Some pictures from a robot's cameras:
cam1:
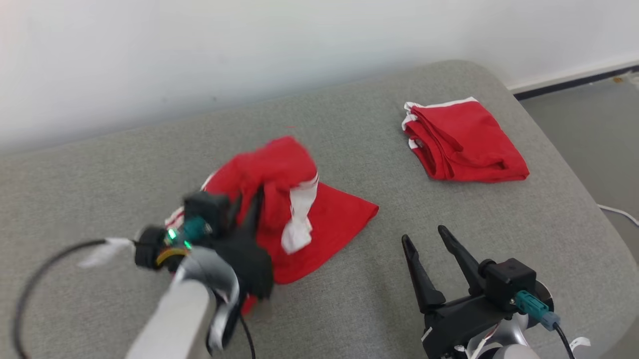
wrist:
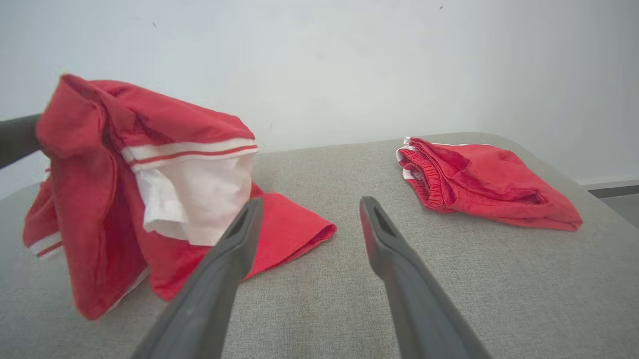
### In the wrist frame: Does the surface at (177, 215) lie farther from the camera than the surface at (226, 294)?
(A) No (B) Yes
(B)

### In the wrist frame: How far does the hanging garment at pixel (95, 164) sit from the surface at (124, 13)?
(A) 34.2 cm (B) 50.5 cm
(B)

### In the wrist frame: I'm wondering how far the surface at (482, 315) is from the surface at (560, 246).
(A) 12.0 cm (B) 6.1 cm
(A)

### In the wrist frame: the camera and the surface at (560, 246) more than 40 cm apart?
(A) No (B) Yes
(A)

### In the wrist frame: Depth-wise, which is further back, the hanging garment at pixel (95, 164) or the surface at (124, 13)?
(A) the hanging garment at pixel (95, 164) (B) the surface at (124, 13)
(B)

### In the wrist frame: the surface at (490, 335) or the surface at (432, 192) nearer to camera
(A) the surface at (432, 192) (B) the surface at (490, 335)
(B)

